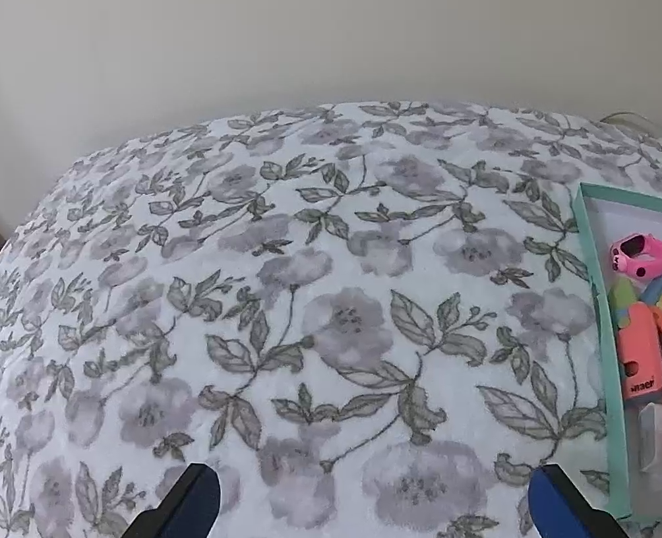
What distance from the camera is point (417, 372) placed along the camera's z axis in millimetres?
262

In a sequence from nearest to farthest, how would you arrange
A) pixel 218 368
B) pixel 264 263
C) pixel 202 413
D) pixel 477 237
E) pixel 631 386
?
pixel 631 386
pixel 202 413
pixel 218 368
pixel 477 237
pixel 264 263

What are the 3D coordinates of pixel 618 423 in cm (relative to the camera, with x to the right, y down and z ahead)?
(17.1, 8.4, 18.4)

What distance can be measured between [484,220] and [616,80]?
36.4 cm

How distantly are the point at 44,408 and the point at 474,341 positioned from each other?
396 mm

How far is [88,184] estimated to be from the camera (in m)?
0.621

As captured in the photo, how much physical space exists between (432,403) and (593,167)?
342 mm

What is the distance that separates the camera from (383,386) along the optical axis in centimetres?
26.1

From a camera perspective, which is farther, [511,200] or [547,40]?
[547,40]

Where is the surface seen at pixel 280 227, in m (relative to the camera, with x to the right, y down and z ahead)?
(-0.048, -0.041, 0.385)

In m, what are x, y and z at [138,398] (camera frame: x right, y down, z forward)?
(-0.160, 0.097, 0.294)

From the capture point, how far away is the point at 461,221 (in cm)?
35.4

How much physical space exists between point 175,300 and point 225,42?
0.449 m

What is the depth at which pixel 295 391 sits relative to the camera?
27.1 cm

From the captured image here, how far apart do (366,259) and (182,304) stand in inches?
6.62

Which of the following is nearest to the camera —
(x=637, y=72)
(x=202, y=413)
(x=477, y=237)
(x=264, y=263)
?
(x=202, y=413)

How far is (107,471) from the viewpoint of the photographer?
254 mm

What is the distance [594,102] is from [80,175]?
0.878 metres

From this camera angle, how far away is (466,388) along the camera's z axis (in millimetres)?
247

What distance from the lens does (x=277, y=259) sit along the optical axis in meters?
0.365

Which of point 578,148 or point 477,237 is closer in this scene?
point 477,237

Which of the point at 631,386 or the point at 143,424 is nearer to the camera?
the point at 631,386

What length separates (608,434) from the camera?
7.79 inches
